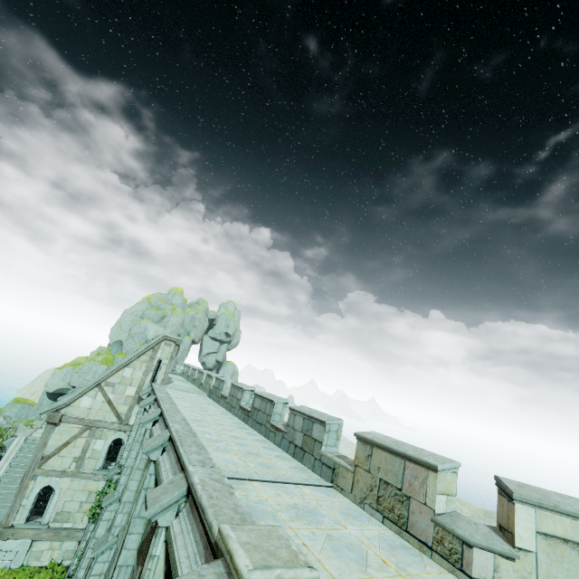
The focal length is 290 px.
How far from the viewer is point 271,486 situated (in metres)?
6.50

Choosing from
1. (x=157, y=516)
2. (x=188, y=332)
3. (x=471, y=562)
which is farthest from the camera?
(x=188, y=332)

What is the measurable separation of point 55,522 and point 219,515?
19304 millimetres

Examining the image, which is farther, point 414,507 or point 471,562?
point 414,507

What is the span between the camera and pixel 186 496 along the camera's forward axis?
576cm

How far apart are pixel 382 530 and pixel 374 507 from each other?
61 centimetres

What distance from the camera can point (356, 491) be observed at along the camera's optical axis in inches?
266

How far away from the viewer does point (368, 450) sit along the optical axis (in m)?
6.86

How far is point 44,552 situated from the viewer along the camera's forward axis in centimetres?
1555

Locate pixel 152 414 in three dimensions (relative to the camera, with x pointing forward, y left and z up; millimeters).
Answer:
(12016, 5689, -5201)

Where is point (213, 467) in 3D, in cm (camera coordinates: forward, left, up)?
(627, 164, -385)

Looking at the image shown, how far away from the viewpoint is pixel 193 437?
8.24 metres

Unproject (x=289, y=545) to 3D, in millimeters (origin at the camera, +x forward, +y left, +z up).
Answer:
(3559, -6, -3142)

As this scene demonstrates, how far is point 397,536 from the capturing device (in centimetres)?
555

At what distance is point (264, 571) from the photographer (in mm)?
2971

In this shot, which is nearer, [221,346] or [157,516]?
[157,516]

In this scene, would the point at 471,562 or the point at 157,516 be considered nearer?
the point at 471,562

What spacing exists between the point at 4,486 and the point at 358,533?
86.1ft

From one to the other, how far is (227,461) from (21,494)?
16776 mm

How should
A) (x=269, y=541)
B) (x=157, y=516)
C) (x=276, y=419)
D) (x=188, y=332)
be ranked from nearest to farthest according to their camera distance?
(x=269, y=541) < (x=157, y=516) < (x=276, y=419) < (x=188, y=332)

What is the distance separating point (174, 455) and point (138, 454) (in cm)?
517

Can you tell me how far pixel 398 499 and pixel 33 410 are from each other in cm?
3935

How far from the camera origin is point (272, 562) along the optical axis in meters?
3.14
